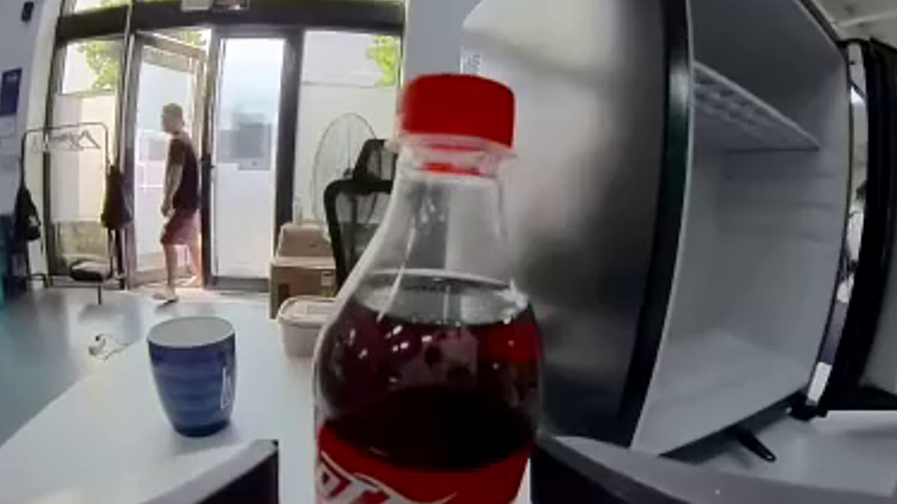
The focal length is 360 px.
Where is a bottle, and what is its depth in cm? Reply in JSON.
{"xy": [430, 337], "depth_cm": 9.5}
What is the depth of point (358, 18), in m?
2.853
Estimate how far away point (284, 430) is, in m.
0.304
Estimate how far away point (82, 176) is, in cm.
265.0
